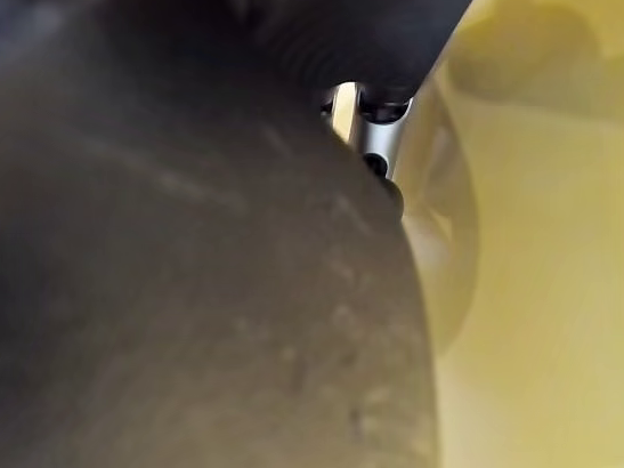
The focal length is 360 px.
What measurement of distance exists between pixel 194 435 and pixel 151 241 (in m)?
0.02

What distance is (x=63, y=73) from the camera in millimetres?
40

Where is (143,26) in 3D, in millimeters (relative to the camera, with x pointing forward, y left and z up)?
(45, 21, 26)

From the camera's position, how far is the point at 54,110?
0.127ft

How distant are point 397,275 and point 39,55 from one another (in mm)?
57

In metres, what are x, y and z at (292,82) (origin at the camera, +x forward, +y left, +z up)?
(0.065, 0.004, 0.027)

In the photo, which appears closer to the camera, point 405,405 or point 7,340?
point 7,340

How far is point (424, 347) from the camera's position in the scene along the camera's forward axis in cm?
6.1

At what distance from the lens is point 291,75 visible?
0.07m

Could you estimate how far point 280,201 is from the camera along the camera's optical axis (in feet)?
0.17

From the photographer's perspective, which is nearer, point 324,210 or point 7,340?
point 7,340

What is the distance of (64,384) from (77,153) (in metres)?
0.02

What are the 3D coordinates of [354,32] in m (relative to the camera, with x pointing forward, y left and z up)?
(0.069, -0.008, 0.037)

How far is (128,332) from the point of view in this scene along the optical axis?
36 mm

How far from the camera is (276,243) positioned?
4.8 cm

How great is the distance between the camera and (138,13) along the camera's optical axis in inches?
1.76

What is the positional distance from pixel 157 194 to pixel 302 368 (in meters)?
0.03

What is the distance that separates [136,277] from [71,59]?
0.087ft

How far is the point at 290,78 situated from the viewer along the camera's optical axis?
0.224ft
